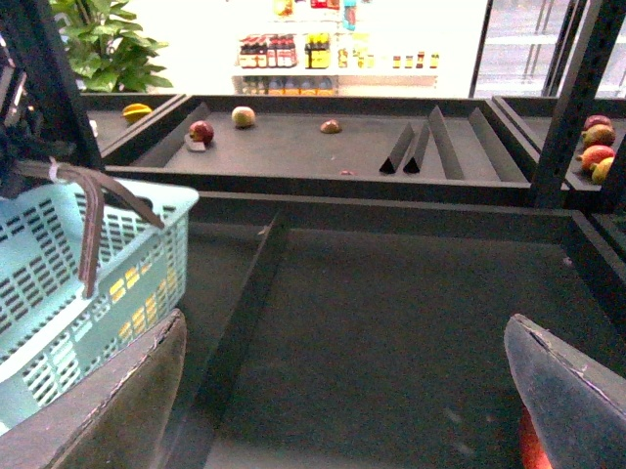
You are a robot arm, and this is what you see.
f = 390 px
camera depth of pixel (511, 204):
35.6 in.
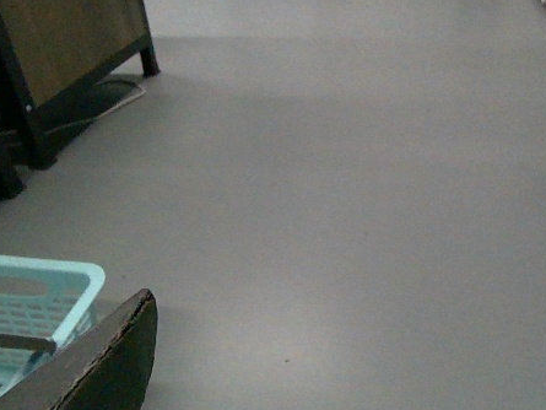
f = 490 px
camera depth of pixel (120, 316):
3.5 in.
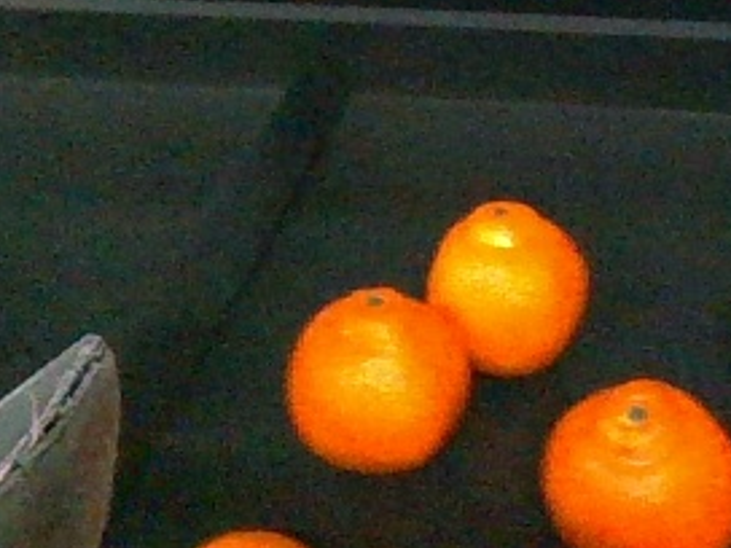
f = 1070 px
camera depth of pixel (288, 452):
24.2 in.
